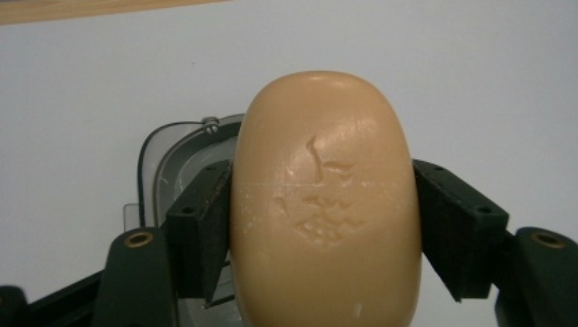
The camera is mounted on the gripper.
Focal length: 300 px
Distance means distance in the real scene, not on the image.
[INFO] straight-line distance point (98, 245) to point (236, 70): 17.4 cm
[INFO] straight-line distance point (502, 105) to point (352, 32): 16.1 cm
[INFO] straight-line distance point (280, 136) to point (146, 14): 28.9 cm
[INFO] point (236, 70) depth estimate: 26.5 cm
[INFO] point (98, 245) depth estimate: 17.8 cm
